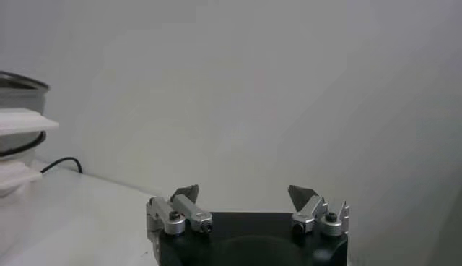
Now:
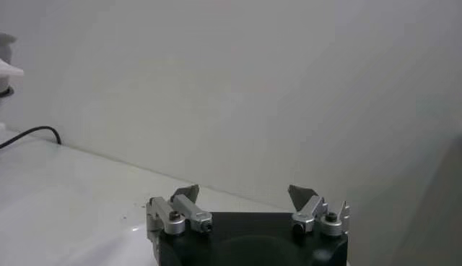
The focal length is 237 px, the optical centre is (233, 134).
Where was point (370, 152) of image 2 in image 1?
[386, 178]
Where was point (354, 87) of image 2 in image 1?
[367, 114]
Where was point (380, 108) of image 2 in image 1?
[395, 134]
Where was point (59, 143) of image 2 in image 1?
[80, 172]
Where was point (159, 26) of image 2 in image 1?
[175, 60]
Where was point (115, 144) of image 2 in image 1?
[133, 172]
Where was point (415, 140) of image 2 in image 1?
[432, 165]
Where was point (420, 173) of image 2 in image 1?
[440, 198]
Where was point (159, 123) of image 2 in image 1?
[175, 151]
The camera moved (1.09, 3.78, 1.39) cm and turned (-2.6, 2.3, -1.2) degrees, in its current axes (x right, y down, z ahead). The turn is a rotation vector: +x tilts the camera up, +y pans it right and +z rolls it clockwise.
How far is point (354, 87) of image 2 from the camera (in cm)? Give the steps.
Match in image 1: (367, 114)
Lens distortion: small
Without the rotation = (367, 114) rotated by (2.6, -2.3, 1.2) degrees = (356, 106)
Parallax in y = 106 - 87 = 19 px
Pixels from centre = 106 - 134 = -28 px
Depth = (focal length × move down - pixels from centre × move ahead) / parallax = (237 × 3.78 - (-28) × 1.39) / 19 = (895.86 - (-38.92)) / 19 = 934.78 / 19 = 49.2 cm
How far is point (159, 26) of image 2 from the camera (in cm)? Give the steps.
Match in image 1: (175, 60)
Lens distortion: small
Without the rotation = (175, 60) rotated by (2.6, -2.3, 1.2) degrees = (166, 46)
Parallax in y = 46 - 26 = 20 px
Pixels from centre = 46 - 134 = -88 px
Depth = (focal length × move down - pixels from centre × move ahead) / parallax = (237 × 3.78 - (-88) × 1.39) / 20 = (895.86 - (-122.32)) / 20 = 1018.18 / 20 = 50.9 cm
